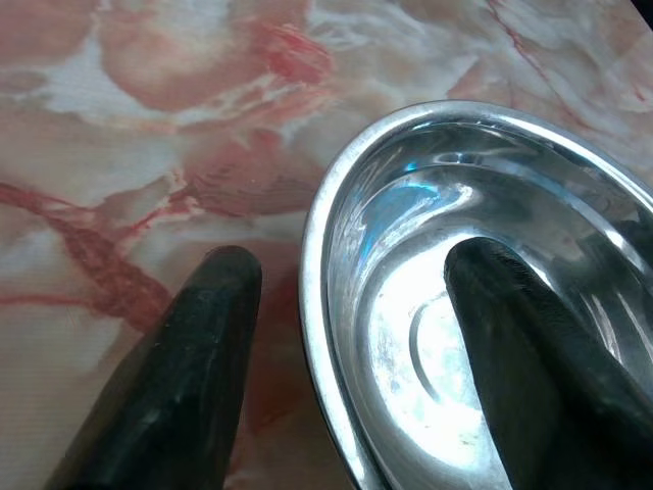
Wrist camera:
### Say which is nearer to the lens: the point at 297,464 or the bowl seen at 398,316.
the point at 297,464

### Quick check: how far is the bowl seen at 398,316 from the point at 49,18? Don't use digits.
nineteen centimetres

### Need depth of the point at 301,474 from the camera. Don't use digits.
eleven centimetres

